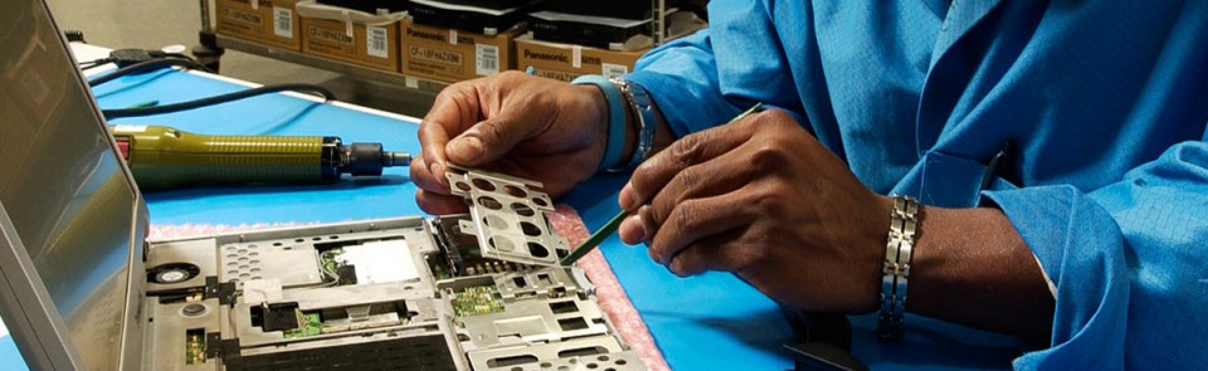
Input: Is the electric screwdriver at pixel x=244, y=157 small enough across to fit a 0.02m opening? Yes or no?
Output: no
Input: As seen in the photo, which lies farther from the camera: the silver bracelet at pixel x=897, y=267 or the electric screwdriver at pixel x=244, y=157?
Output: the electric screwdriver
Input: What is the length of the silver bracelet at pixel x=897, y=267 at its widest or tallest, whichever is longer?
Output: 0.08m
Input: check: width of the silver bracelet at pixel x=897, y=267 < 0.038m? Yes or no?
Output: yes
